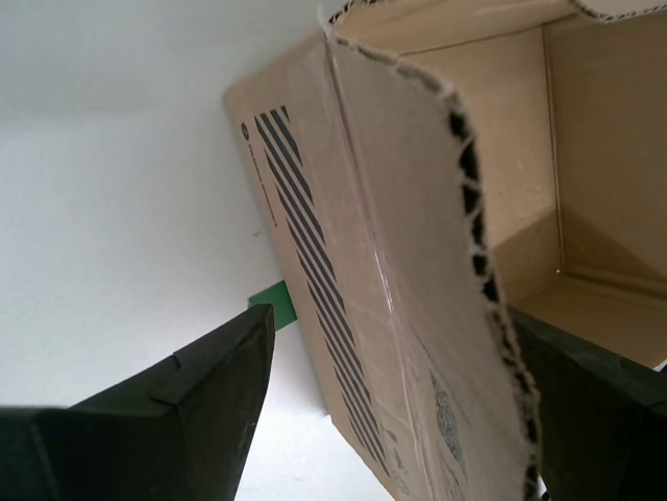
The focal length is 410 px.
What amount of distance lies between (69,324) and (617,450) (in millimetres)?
199

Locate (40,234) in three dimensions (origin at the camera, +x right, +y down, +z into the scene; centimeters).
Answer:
(-12.3, -0.9, 16.7)

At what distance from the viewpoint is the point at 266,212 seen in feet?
0.66

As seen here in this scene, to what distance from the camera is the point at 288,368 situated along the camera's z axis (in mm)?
240

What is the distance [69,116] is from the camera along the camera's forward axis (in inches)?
6.43

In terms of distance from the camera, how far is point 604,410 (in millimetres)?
65

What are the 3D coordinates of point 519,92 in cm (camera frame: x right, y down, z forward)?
(12.4, -11.4, 28.1)

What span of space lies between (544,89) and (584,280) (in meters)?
0.15

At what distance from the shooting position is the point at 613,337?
10.30 inches

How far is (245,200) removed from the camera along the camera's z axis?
0.21m

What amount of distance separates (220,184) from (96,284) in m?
0.07

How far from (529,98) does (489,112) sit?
41 mm

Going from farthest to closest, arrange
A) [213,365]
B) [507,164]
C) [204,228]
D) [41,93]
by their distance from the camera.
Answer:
[507,164], [204,228], [41,93], [213,365]

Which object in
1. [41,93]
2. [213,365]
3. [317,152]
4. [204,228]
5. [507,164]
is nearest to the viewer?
[213,365]

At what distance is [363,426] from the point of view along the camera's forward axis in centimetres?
19.8

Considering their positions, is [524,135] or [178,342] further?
[524,135]

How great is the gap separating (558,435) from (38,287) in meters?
0.19

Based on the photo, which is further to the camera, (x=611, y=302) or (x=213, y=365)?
(x=611, y=302)

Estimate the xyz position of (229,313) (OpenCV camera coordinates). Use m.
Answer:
(-0.058, 0.030, 0.215)

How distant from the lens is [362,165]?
0.10 metres

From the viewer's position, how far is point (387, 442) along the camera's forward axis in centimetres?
17.6

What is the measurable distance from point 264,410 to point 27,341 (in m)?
0.12

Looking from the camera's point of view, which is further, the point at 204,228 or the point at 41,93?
the point at 204,228
